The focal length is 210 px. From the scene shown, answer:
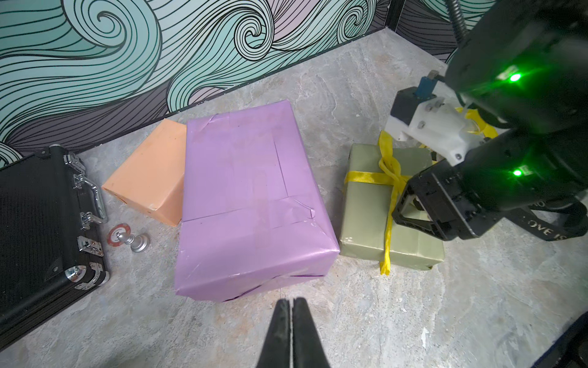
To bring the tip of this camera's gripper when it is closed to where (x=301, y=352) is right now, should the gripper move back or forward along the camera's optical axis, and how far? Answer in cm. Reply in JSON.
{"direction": "back", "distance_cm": 3.2}

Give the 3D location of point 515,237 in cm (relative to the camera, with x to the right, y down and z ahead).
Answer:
(36.9, 7.6, 33.6)

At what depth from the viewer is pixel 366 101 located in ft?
1.679

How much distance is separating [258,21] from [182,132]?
342 millimetres

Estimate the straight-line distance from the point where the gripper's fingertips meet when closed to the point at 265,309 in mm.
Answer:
243

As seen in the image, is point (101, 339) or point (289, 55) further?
point (289, 55)

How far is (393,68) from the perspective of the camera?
0.576 m

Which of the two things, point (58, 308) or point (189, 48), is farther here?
point (189, 48)

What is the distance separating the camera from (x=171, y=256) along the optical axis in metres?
0.350

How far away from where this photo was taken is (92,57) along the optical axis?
418 mm

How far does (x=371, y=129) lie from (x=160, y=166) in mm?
435

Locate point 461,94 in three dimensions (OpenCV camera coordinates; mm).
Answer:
(109, -56, 131)

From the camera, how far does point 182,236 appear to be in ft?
0.749

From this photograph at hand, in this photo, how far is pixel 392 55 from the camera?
608 millimetres

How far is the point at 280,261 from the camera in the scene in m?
0.213

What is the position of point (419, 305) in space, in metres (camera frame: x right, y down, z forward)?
(0.188, 0.159, 0.297)

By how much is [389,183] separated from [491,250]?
19.3 centimetres

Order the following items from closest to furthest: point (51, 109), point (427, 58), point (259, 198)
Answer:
point (259, 198)
point (51, 109)
point (427, 58)

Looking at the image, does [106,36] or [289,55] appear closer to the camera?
[106,36]

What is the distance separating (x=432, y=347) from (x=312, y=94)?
1.702ft

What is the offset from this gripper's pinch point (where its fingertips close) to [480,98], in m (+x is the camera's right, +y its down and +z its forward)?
(0.113, -0.100, 0.027)

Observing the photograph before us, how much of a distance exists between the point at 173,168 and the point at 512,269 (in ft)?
1.856

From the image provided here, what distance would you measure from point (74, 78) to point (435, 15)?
3.033ft

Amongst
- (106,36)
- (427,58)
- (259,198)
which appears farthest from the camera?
(427,58)

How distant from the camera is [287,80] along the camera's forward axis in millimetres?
573

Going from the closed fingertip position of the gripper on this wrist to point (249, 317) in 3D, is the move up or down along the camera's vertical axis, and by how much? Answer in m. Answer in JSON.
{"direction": "down", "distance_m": 0.127}

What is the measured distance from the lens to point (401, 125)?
0.226m
